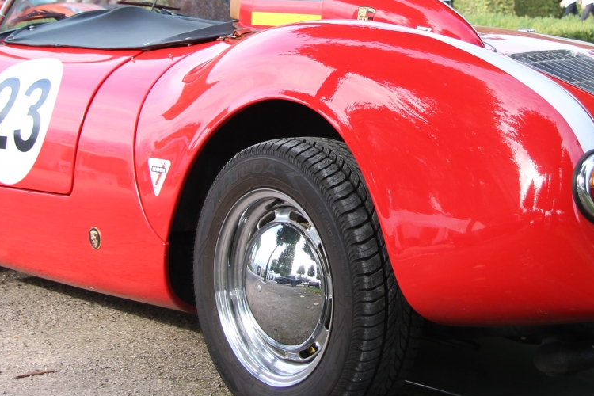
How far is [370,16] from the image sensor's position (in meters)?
3.17

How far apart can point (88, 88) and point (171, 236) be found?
1.95 ft

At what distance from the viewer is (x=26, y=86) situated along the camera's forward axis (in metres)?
3.50

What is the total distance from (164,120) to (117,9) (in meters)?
0.87

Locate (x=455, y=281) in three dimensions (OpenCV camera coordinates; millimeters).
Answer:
(340, 179, 2310)

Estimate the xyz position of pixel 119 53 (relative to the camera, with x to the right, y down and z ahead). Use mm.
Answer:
(-559, -457, 3408)

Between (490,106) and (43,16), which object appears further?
(43,16)

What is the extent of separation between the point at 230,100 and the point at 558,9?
3263 centimetres

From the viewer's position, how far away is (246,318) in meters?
2.83

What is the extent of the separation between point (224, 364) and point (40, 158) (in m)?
0.97

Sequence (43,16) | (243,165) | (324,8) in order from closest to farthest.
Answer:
(243,165) < (324,8) < (43,16)

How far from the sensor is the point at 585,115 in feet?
7.57

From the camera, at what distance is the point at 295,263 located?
268 cm

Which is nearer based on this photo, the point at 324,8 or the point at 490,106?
the point at 490,106

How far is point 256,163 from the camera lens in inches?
105

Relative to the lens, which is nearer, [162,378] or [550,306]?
[550,306]

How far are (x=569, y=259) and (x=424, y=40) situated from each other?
2.16 feet

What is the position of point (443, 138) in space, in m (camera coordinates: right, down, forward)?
(0.32, -0.13, 2.33)

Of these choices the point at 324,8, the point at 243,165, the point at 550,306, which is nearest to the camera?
the point at 550,306

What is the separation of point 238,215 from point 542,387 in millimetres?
948

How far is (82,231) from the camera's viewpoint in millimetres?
3243

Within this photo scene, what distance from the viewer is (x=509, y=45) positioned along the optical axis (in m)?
3.14

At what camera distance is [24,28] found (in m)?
4.01
